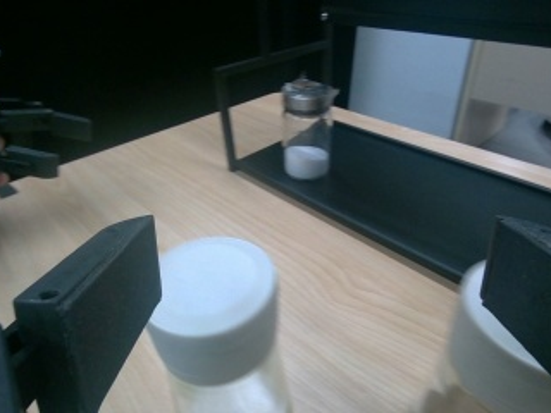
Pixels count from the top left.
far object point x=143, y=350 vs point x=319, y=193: point x=319, y=193
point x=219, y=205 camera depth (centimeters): 44.9
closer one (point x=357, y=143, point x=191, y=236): point x=191, y=236
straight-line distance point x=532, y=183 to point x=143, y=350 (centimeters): 44.0
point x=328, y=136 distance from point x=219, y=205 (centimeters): 15.8
